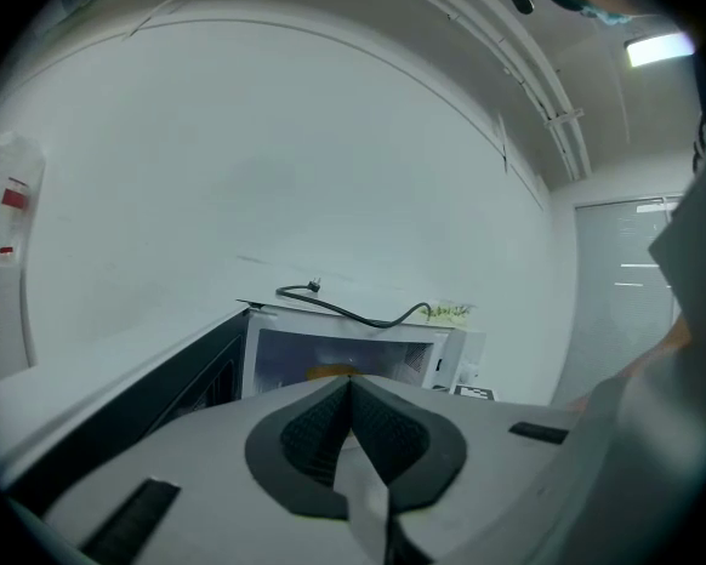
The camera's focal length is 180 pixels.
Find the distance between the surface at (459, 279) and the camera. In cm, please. 74.6cm
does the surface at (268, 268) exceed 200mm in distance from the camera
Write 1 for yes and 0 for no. 1
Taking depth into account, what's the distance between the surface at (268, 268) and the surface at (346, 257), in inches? 9.2in
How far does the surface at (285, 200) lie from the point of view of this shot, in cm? 49.6cm
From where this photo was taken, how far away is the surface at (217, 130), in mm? 404mm
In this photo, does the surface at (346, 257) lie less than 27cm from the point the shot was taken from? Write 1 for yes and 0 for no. 0
